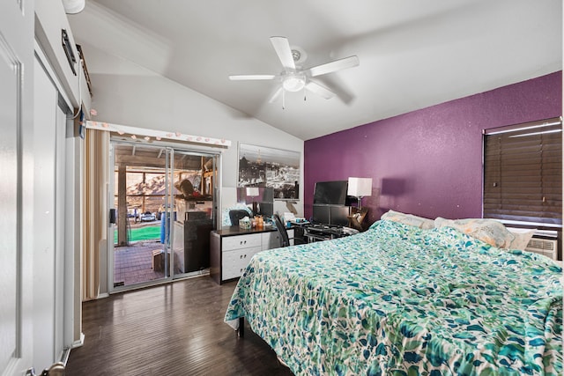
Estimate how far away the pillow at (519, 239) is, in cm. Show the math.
Endpoints: (508, 229), (535, 229)
Real size ~ 25.5 cm
Apparent size = 535 - 508 = 27 px
Focal length ~ 240 px
Distance from the camera = focal length * real size / apparent size = 240 * 25.5 / 27 = 226.7 cm
